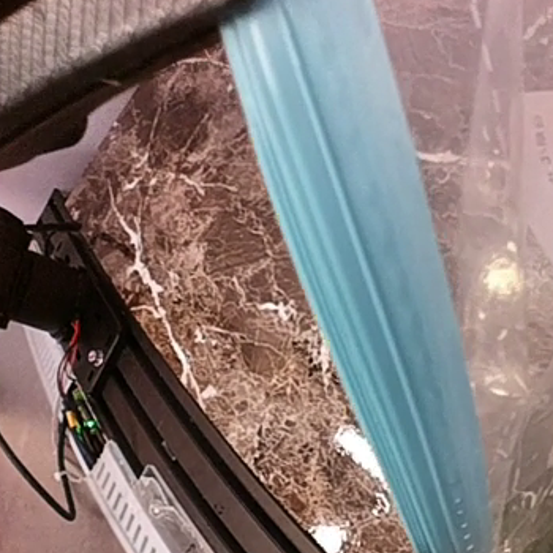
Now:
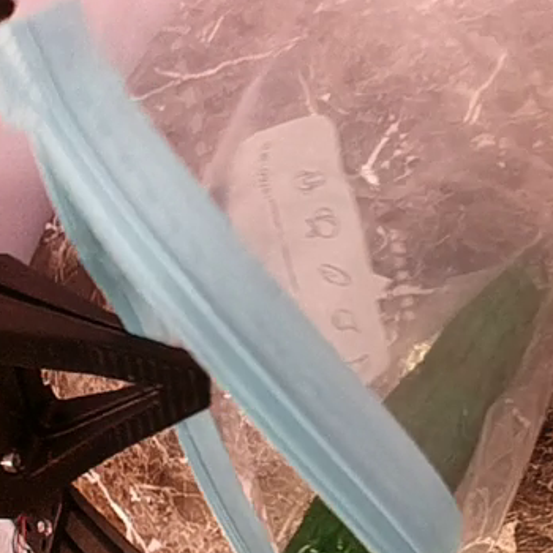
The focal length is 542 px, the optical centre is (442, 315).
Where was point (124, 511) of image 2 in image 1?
[184, 351]
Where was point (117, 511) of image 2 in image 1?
[177, 350]
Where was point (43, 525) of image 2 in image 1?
[94, 355]
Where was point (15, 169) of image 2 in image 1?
hidden
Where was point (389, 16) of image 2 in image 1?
out of view
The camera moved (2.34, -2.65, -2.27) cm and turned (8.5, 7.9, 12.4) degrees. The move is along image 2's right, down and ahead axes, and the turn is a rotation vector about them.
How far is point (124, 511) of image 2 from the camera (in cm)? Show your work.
Match in image 1: (184, 351)
Lens distortion: too large to triangulate
Depth by eye ≈ 32.4 cm
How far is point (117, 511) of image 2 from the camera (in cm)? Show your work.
Match in image 1: (177, 350)
Lens distortion: too large to triangulate
Depth by eye ≈ 32.6 cm
